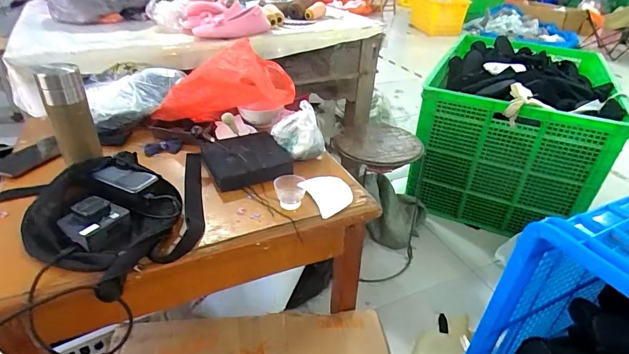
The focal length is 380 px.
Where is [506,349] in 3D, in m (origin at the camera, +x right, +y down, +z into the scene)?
(0.369, 0.332, 0.735)

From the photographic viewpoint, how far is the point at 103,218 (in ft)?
1.87

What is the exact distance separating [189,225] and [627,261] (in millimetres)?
611

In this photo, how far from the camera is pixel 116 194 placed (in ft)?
2.11

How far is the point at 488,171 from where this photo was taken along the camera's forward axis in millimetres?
1404

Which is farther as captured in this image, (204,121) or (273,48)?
(273,48)

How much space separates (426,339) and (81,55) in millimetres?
1213

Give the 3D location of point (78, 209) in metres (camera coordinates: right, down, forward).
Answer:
(-0.355, 0.049, 0.574)

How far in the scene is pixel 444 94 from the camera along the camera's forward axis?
1334mm

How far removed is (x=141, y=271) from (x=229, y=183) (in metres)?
0.22

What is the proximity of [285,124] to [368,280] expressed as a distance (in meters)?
0.72

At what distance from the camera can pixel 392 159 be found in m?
1.10

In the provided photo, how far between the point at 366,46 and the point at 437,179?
596 mm

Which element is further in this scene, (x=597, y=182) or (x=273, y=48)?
(x=597, y=182)

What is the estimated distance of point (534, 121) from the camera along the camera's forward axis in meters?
1.25

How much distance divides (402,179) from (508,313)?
1.11m

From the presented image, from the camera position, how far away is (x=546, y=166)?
4.300ft

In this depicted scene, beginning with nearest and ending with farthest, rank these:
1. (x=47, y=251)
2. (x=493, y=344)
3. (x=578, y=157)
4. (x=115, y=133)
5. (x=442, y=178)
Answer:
(x=47, y=251) → (x=493, y=344) → (x=115, y=133) → (x=578, y=157) → (x=442, y=178)

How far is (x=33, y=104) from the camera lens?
92.6 centimetres

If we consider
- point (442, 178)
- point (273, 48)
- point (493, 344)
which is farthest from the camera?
point (442, 178)

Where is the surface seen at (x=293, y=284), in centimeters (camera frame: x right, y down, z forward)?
(-6.3, 32.4, 115.5)

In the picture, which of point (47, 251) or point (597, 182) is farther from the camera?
point (597, 182)

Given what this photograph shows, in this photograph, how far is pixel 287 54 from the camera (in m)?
1.15
